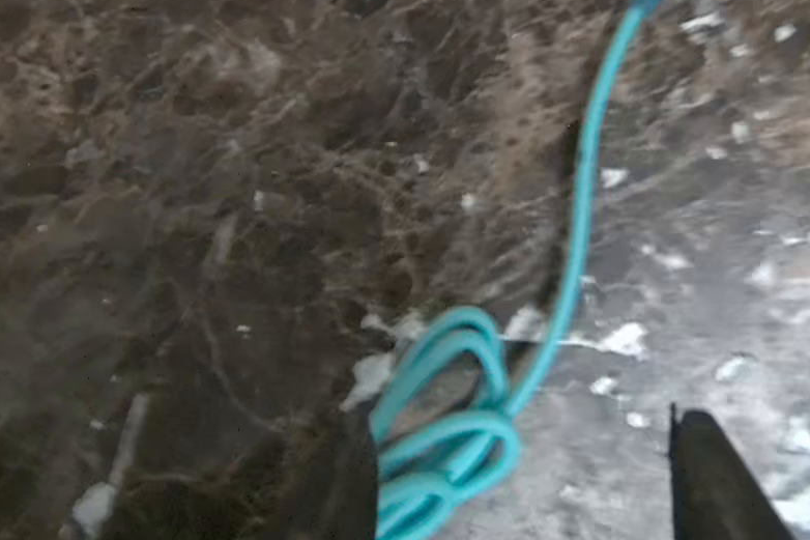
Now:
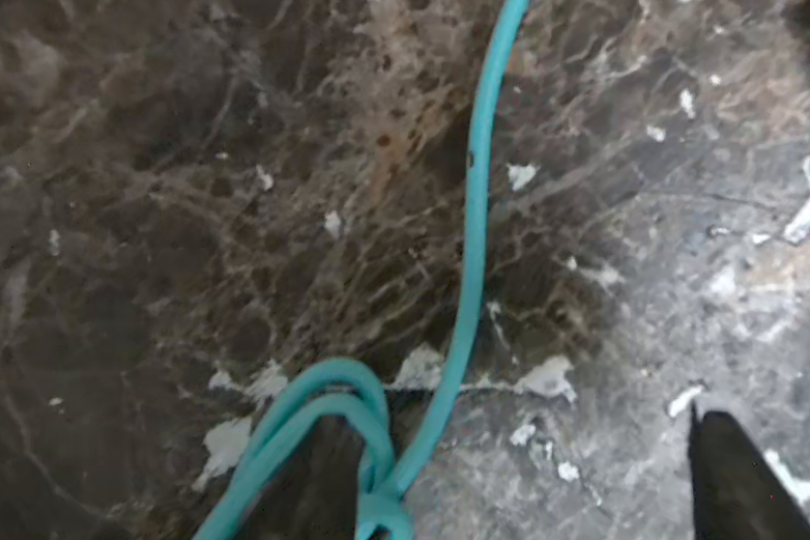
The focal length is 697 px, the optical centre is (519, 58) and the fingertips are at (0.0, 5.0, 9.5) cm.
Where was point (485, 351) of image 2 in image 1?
[578, 314]
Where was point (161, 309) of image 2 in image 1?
[332, 259]
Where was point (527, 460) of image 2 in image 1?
[604, 408]
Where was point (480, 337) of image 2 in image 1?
[575, 303]
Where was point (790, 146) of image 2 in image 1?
out of view
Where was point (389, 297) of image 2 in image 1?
[507, 265]
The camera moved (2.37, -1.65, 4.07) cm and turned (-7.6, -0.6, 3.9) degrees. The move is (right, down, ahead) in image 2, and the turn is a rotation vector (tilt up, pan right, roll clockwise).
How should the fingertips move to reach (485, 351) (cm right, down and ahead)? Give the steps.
Same point in image 1: (578, 314)
Lens distortion: small
Corrected for the turn = (578, 314) rotated by (7.6, 0.6, -3.9) degrees = (597, 209)
Parallax in y = 209 - 351 = -142 px
Pixels from centre = 209 - 58 = 151 px
Depth = (focal length · move down - pixels from centre · move ahead) / parallax = (697 · (-1.65) - 151 · 4.07) / (-142) = (-1150.05 - 614.57) / (-142) = -1764.62 / (-142) = 12.4 cm
Right of the camera ≈ -0.6 cm
Down from the camera ≈ 4.9 cm
Offset = (right, down, depth) - fingertips = (-0.6, 4.9, 12.4) - (0.0, 5.0, 9.5) = (-0.6, -0.1, 2.9) cm
If I closed now, would that point be between the fingertips? no
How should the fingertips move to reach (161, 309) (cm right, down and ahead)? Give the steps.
Same point in image 1: (332, 259)
Lens distortion: small
Corrected for the turn = (332, 259) rotated by (7.6, 0.6, -3.9) degrees = (356, 173)
Parallax in x = 356 - 161 = 195 px
Pixels from centre = 356 - 519 = -163 px
Depth = (focal length · move right - pixels from centre · move ahead) / parallax = (697 · 2.37 - (-163) · 4.07) / 195 = (1651.89 - (-663.41)) / 195 = 2315.3 / 195 = 11.9 cm
Right of the camera ≈ -6.2 cm
Down from the camera ≈ 4.0 cm
Offset = (right, down, depth) - fingertips = (-6.2, 4.0, 11.9) - (0.0, 5.0, 9.5) = (-6.2, -1.0, 2.4) cm
If I closed now, would that point be between the fingertips? no
